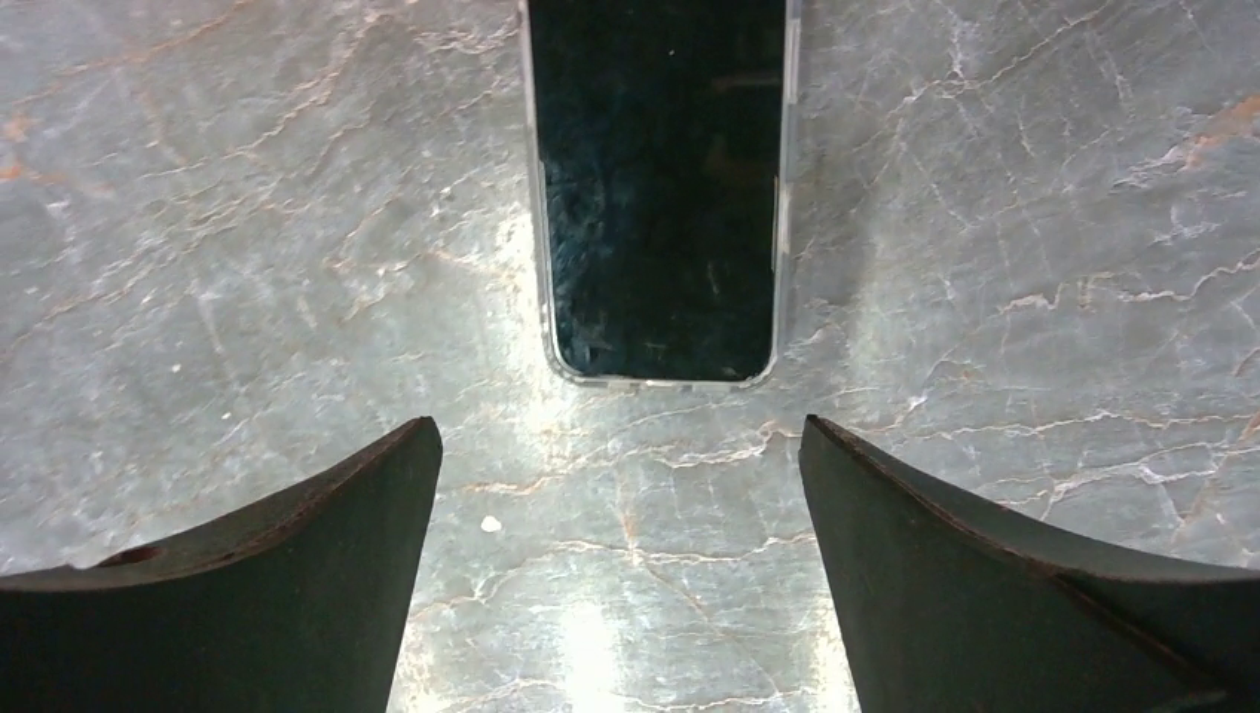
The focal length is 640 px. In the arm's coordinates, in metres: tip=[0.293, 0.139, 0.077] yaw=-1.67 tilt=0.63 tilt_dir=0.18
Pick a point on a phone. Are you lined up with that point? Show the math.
Phone: pixel (658, 75)
Spot straight below the gripper: (655, 363)
Gap right in the picture ≈ 0.001 m
Gap up in the picture ≈ 0.083 m
Picture right, in the arm's axes = (cos(yaw), sin(yaw)) = (cos(-1.67), sin(-1.67)) = (-0.099, -0.995)
Picture up, in the arm's axes = (-sin(yaw), cos(yaw)) = (0.995, -0.099)
Move = gap right * picture right + gap up * picture up = 0.001 * (-0.099, -0.995) + 0.083 * (0.995, -0.099) = (0.082, -0.009) m
Goal = tip + move = (0.293, 0.139) + (0.082, -0.009) = (0.375, 0.130) m
Distance to move = sqrt(0.082^2 + (-0.009)^2) = 0.082 m
Lined up (within 0.02 m)? 0.082 >= 0.02, so no
